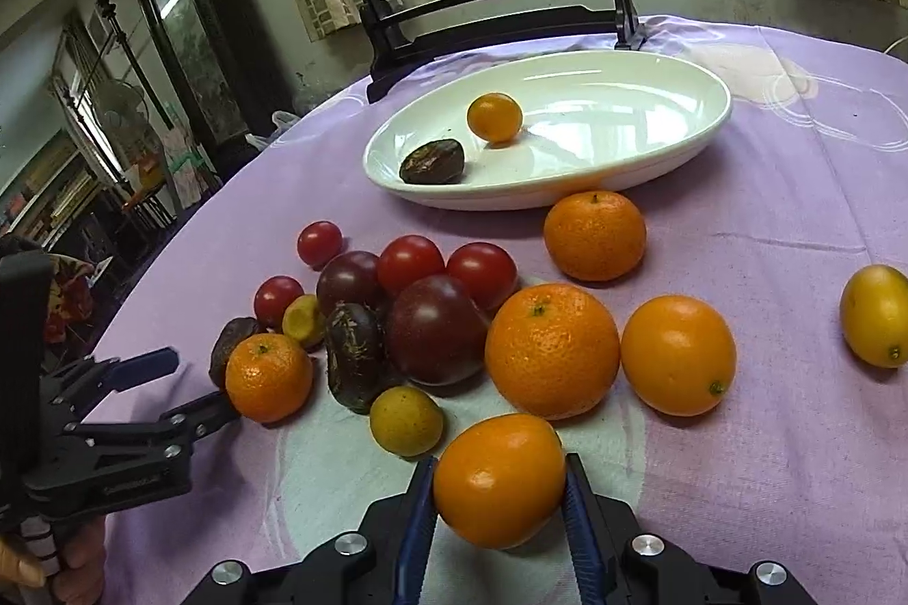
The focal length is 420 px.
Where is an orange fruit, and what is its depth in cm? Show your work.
Position in the image: (553, 342)
Edges: (491, 327), (616, 373)
Size in the image = sqrt((616 - 491)**2 + (373 - 327)**2) = 133 px
True size ~ 4.3 cm
Depth = focal length * true size / size in the image = 420 * 4.3 / 133 = 13.6 cm
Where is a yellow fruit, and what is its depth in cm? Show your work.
Position in the image: (405, 419)
Edges: (379, 395), (432, 448)
Size in the image = sqrt((432 - 379)**2 + (448 - 395)**2) = 75 px
True size ~ 2.6 cm
Depth = focal length * true size / size in the image = 420 * 2.6 / 75 = 14.6 cm
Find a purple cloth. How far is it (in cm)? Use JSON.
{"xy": [758, 206], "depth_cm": 18.1}
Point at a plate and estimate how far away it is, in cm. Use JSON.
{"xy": [610, 119], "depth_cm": 25.6}
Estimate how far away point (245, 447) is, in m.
0.177
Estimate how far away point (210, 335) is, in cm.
24.5
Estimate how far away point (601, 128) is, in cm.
25.2
